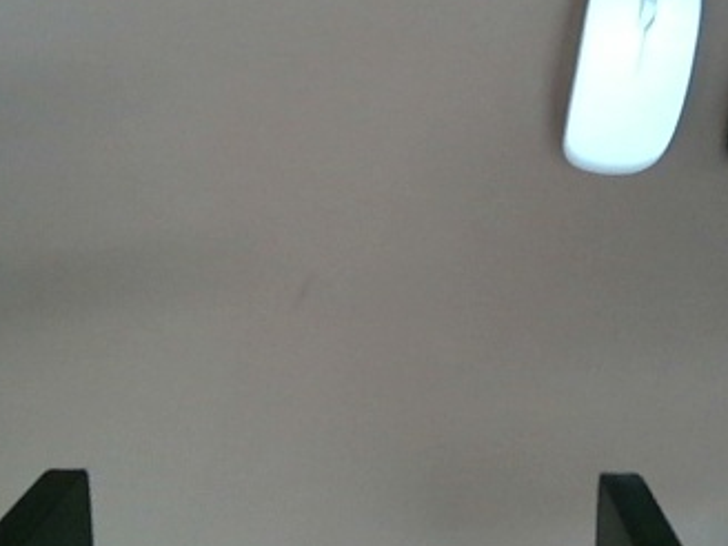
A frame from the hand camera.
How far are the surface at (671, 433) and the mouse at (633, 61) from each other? 24.4 centimetres
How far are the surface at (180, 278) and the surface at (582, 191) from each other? 22.7 centimetres
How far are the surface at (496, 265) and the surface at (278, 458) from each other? 17.9 centimetres
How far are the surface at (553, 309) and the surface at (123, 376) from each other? 25.2 centimetres
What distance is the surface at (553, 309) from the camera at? 49.8 centimetres
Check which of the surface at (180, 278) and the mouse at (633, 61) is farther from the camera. The surface at (180, 278)
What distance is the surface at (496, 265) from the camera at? 48.5 centimetres
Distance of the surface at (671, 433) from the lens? 53.6 centimetres
